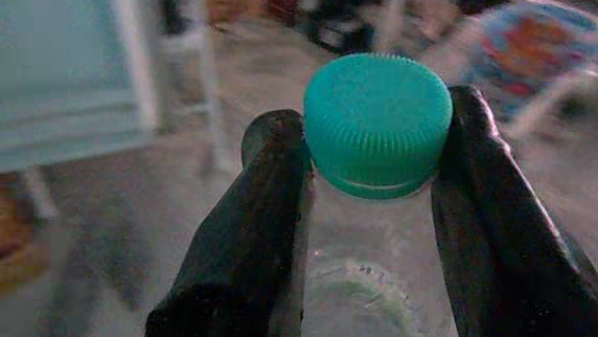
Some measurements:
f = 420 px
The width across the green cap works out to 1.0 inches.
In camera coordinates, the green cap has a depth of 3.0 inches.
